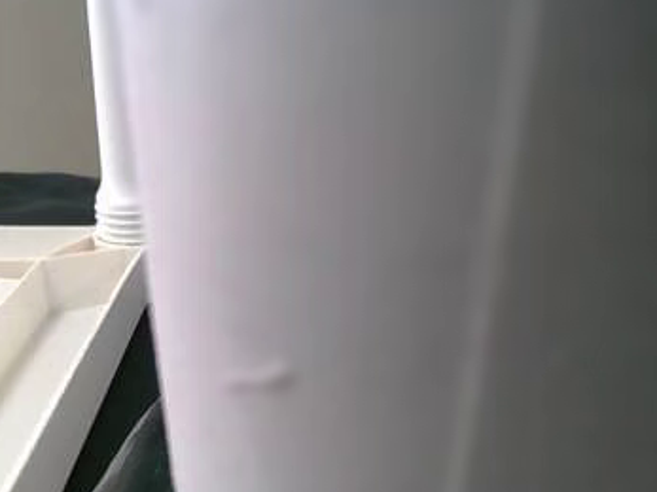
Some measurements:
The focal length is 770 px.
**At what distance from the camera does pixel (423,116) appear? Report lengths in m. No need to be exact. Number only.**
0.04

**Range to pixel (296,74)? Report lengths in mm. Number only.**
43

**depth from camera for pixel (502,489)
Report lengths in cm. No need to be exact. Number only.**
5

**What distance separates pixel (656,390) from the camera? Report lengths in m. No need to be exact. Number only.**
0.05

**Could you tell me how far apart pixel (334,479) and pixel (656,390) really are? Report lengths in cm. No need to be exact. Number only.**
2

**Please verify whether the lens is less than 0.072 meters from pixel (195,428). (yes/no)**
Yes

